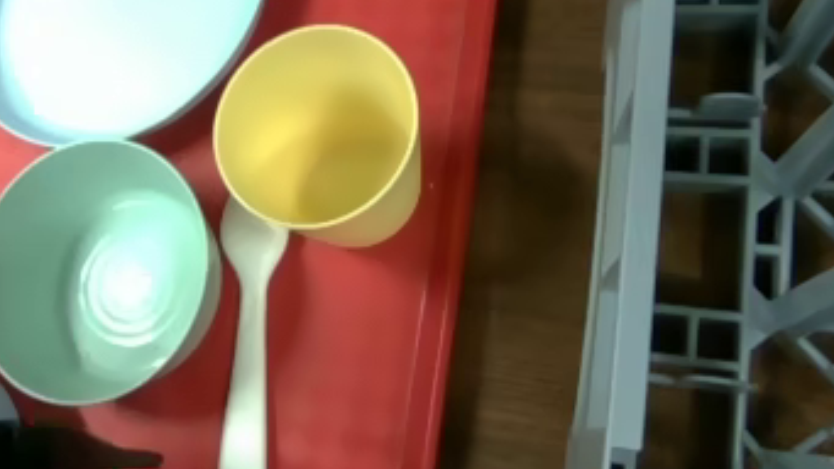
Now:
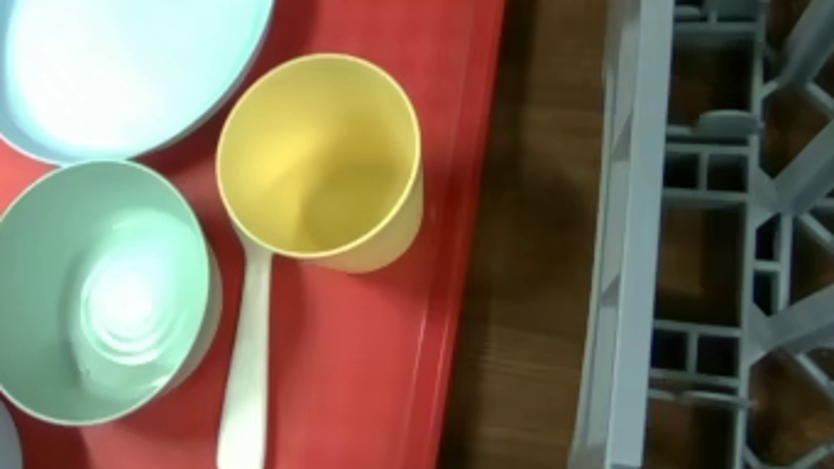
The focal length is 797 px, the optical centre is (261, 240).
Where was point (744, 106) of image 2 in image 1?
[746, 88]
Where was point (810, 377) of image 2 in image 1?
[811, 361]
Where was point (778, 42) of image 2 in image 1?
[781, 24]
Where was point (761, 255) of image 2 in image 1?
[763, 238]
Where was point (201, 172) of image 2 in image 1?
[199, 149]
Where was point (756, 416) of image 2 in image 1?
[757, 399]
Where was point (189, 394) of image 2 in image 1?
[188, 374]
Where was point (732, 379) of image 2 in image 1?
[733, 363]
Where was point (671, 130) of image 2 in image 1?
[672, 113]
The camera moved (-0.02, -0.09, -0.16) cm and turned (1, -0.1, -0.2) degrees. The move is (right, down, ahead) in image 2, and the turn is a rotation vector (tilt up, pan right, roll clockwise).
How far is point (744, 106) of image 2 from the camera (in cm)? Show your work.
Match in image 1: (746, 88)
Lens distortion: small
With the camera's turn undone = (746, 88) rotated by (-1, 0.1, 0.2) degrees = (747, 104)
Disparity in x = 747 - 744 = 3 px, too small to triangulate
Depth by eye: about 31.7 cm
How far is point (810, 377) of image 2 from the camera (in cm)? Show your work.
Match in image 1: (811, 361)
Lens distortion: small
With the camera's turn undone = (811, 361) rotated by (-1, 0.1, 0.2) degrees = (814, 377)
Disparity in x = 814 - 810 = 4 px, too small to triangulate
Depth by eye: about 28.4 cm
